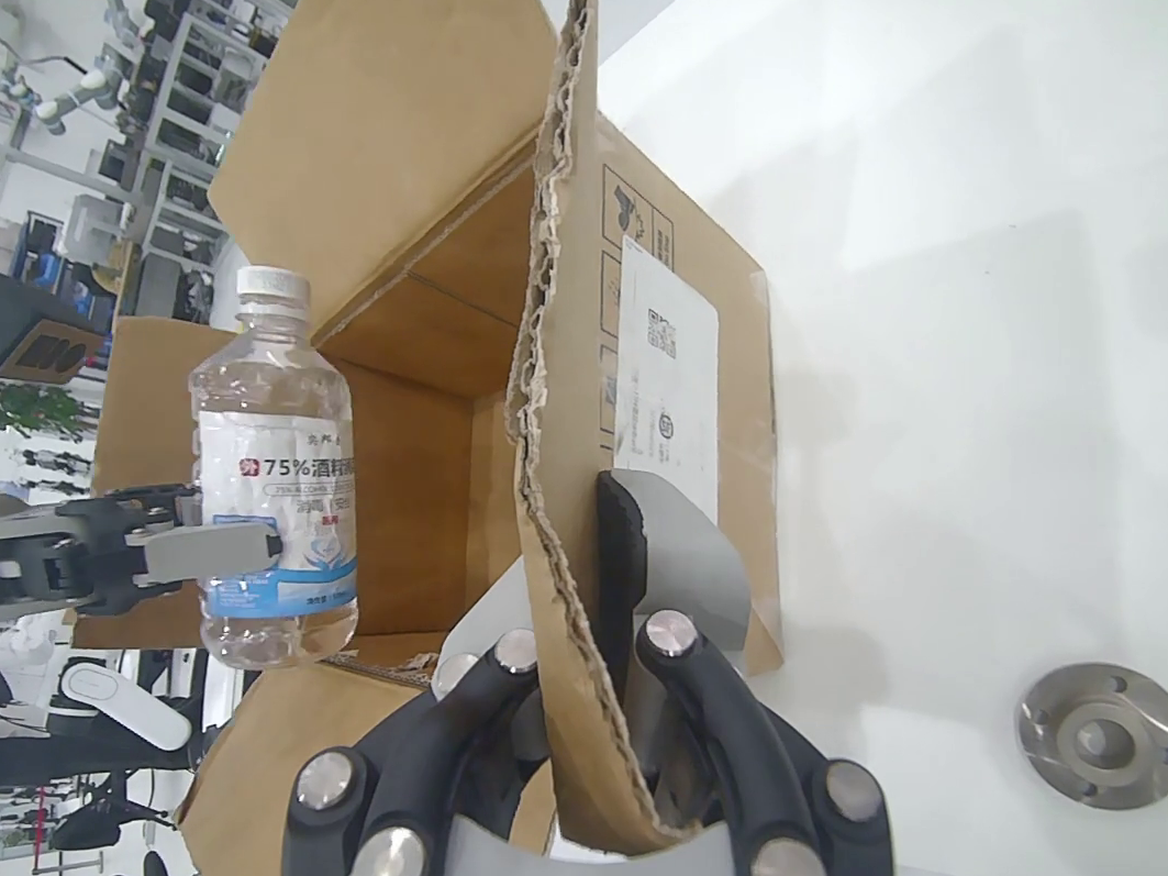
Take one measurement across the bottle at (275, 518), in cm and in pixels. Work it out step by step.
True span ≈ 17.9 cm
Opposite edges: (264, 268), (283, 665)
Span in pixels = sqrt((283 - 264)^2 + (665 - 268)^2) = 397 px
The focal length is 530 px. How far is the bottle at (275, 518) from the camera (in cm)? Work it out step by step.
Depth = focal length * true span / span in pixels = 530 * 17.9 / 397 = 23.9 cm
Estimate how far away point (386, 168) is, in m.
0.265
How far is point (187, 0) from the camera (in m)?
3.467
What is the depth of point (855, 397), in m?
0.274
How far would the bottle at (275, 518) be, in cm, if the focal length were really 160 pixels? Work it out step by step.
Depth = focal length * true span / span in pixels = 160 * 17.9 / 397 = 7.2 cm
